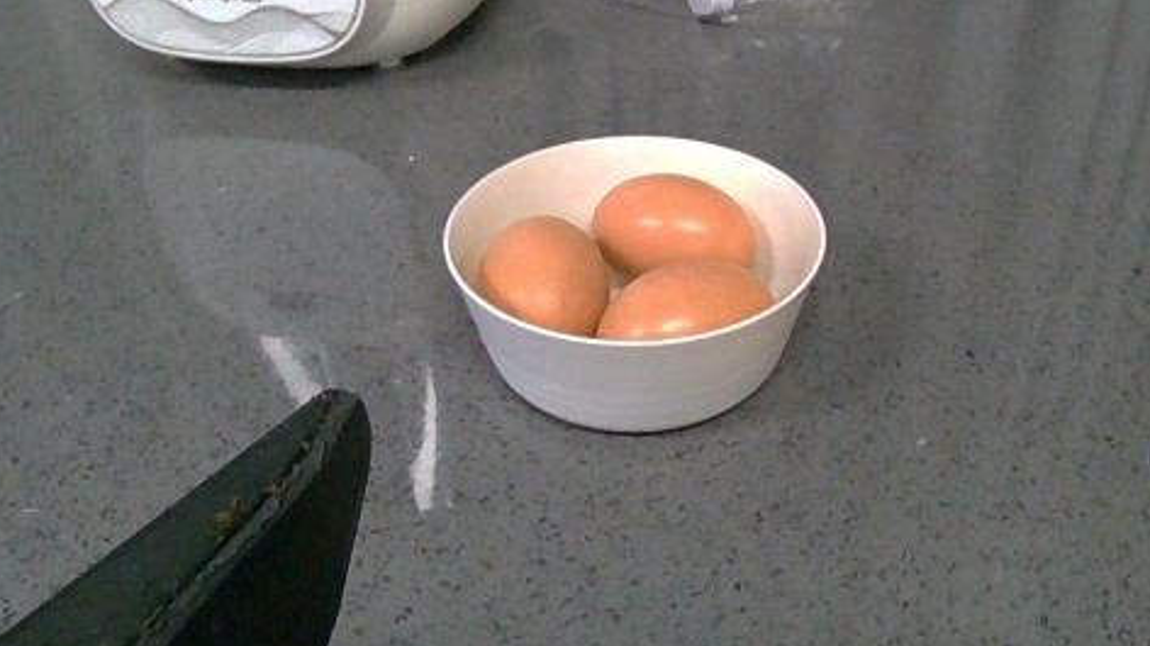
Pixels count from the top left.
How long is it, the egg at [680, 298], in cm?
4.8 cm.
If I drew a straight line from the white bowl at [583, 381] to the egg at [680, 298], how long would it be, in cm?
3.6 cm.
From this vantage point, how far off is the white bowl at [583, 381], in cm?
27.0 cm.
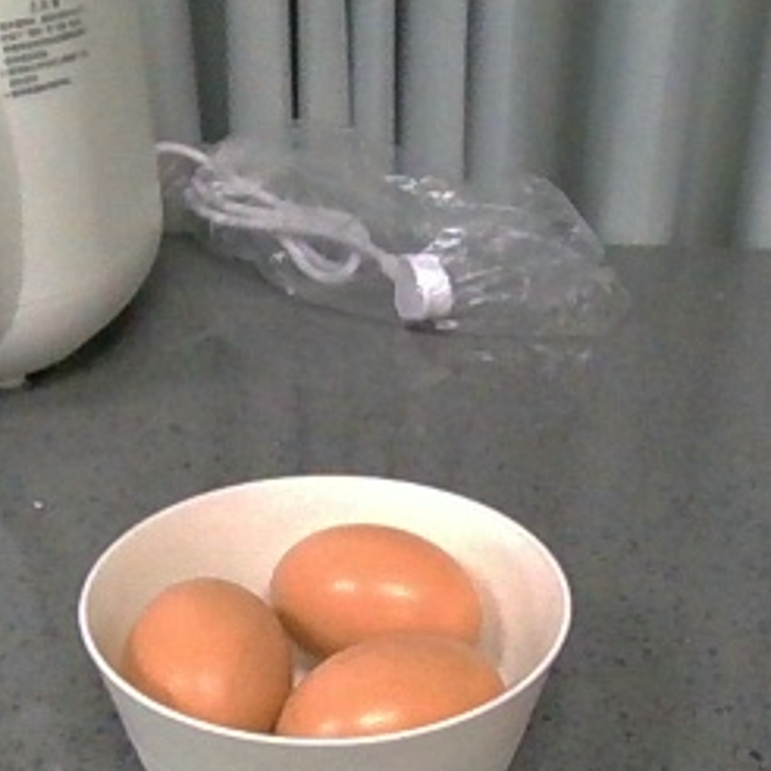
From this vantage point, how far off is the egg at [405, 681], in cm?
27.7 cm.
